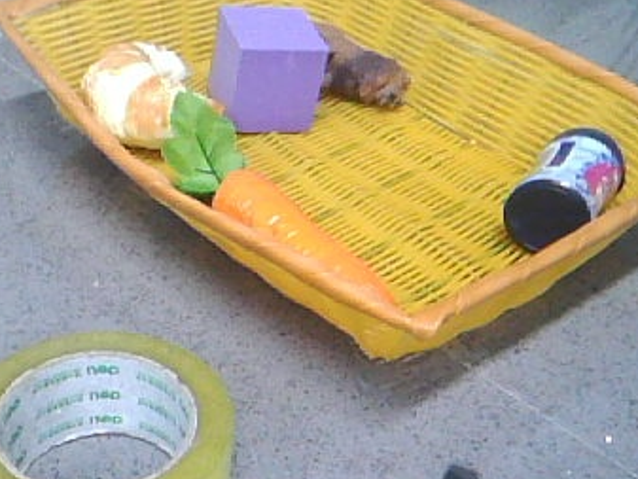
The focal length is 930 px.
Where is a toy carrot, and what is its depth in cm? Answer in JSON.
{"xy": [205, 158], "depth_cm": 54.0}
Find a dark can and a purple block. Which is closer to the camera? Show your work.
Dark can: at (576, 180), depth ~ 50.4 cm
Purple block: at (269, 59), depth ~ 59.2 cm
Depths: 50.4 < 59.2
Answer: dark can
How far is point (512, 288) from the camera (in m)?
0.419
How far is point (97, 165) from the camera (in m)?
0.615
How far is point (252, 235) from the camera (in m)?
0.439
